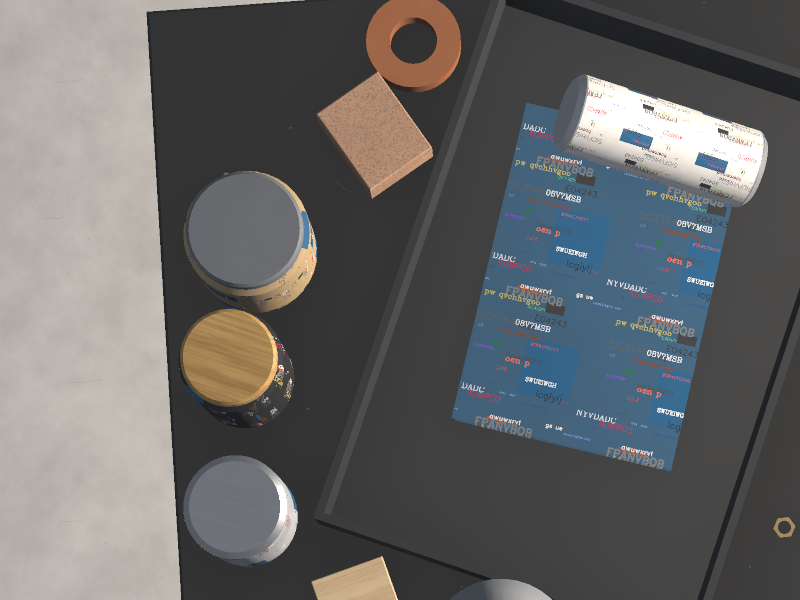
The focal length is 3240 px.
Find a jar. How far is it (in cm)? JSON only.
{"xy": [236, 368], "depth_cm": 203.3}
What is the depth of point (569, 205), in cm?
217.3
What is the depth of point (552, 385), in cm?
215.9
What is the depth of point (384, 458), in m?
2.17
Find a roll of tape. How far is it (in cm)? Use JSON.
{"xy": [423, 70], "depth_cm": 218.5}
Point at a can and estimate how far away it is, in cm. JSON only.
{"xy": [660, 141], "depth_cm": 210.8}
